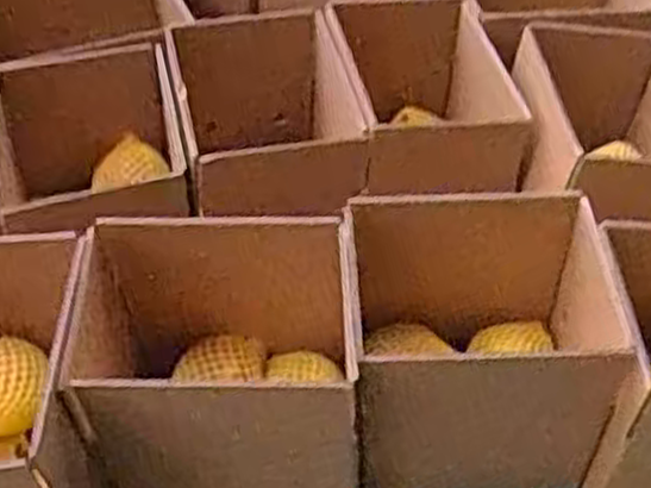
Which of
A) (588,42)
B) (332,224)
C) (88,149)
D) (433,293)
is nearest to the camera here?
(332,224)

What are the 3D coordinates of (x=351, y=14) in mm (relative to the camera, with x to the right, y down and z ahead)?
(29, -248, 1018)

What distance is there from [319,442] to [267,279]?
158 mm

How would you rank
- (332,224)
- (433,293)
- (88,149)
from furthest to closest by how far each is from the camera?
1. (88,149)
2. (433,293)
3. (332,224)

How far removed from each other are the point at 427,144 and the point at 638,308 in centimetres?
24.1

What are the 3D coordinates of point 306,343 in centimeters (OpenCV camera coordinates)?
(-1.7, 9.2, 87.6)

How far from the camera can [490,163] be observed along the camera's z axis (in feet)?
2.91

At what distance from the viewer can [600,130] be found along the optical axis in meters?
1.00

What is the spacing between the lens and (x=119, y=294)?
818 millimetres

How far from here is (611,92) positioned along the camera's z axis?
98.3cm

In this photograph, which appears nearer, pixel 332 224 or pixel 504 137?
pixel 332 224

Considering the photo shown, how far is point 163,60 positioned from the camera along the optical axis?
990mm

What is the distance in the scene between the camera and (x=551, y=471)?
80.3 cm

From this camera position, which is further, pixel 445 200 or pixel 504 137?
pixel 504 137

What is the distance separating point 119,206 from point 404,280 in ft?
0.83

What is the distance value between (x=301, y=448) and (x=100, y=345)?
23.2 centimetres

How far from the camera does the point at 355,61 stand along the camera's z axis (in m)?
1.08

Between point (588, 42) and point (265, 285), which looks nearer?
point (265, 285)

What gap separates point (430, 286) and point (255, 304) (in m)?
0.16

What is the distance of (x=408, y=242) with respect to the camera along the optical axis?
0.80 metres

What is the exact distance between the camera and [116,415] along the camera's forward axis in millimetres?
678

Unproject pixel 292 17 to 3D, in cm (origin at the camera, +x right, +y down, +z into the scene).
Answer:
(-3.4, -23.2, 97.1)

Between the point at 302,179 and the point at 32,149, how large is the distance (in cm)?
36.6
